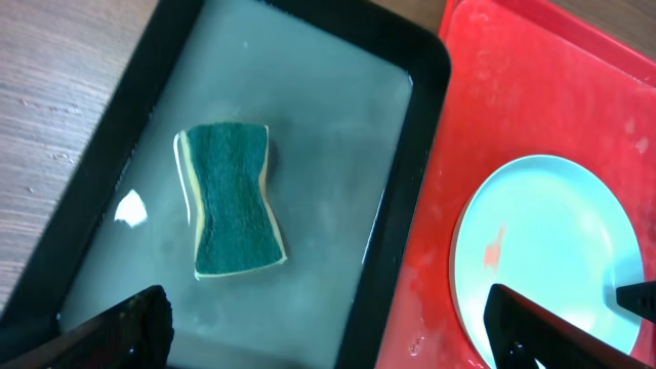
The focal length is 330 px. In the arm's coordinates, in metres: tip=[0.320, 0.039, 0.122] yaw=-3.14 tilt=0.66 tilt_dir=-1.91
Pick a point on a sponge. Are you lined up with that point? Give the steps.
Sponge: at (240, 247)
Going straight down, the gripper lands at: (276, 265)
Error right in the picture ≈ -0.025 m
Error up in the picture ≈ 0.012 m
Picture right, in the arm's axes = (cos(yaw), sin(yaw)) = (cos(-3.14), sin(-3.14)) = (-1.000, -0.002)
Picture up, in the arm's axes = (-sin(yaw), cos(yaw)) = (0.002, -1.000)
Move = error right × picture right + error up × picture up = -0.025 × (-1.000, -0.002) + 0.012 × (0.002, -1.000) = (0.025, -0.012) m
New position = tip + move = (0.320, 0.039) + (0.025, -0.012) = (0.345, 0.027) m
Length of the move = √(0.025² + (-0.012)²) = 0.028 m
Lined up (within 0.02 m)? 0.028 ≥ 0.02, so no
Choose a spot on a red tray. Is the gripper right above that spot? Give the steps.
Red tray: at (551, 92)
Going straight down, the gripper lands at: (276, 265)
Error right in the picture ≈ 0.253 m
Error up in the picture ≈ 0.156 m
Picture right, in the arm's axes = (cos(yaw), sin(yaw)) = (cos(-3.14), sin(-3.14)) = (-1.000, -0.002)
Picture up, in the arm's axes = (-sin(yaw), cos(yaw)) = (0.002, -1.000)
Move = error right × picture right + error up × picture up = 0.253 × (-1.000, -0.002) + 0.156 × (0.002, -1.000) = (-0.253, -0.157) m
New position = tip + move = (0.320, 0.039) + (-0.253, -0.157) = (0.067, -0.118) m
Length of the move = √((-0.253)² + (-0.157)²) = 0.298 m
Lined up (within 0.02 m)? 0.298 ≥ 0.02, so no
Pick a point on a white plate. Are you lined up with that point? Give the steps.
White plate: at (543, 206)
Going straight down, the gripper lands at: (276, 265)
Error right in the picture ≈ 0.229 m
Error up in the picture ≈ 0.047 m
Picture right, in the arm's axes = (cos(yaw), sin(yaw)) = (cos(-3.14), sin(-3.14)) = (-1.000, -0.002)
Picture up, in the arm's axes = (-sin(yaw), cos(yaw)) = (0.002, -1.000)
Move = error right × picture right + error up × picture up = 0.229 × (-1.000, -0.002) + 0.047 × (0.002, -1.000) = (-0.229, -0.047) m
New position = tip + move = (0.320, 0.039) + (-0.229, -0.047) = (0.091, -0.008) m
Length of the move = √((-0.229)² + (-0.047)²) = 0.234 m
Lined up (within 0.02 m)? 0.234 ≥ 0.02, so no
